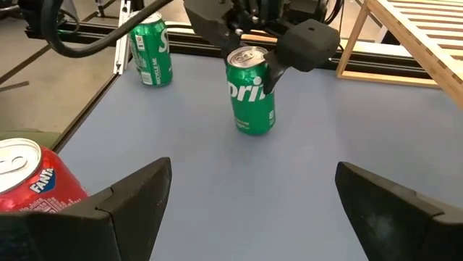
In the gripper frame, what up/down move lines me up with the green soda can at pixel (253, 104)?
0.027 meters down

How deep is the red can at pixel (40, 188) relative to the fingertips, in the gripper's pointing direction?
approx. 0.054 meters

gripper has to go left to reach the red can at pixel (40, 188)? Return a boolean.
true

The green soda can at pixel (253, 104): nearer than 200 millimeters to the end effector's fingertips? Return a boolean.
false

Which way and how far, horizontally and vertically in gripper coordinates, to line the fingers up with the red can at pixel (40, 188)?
0.158 meters left, 0.047 meters down

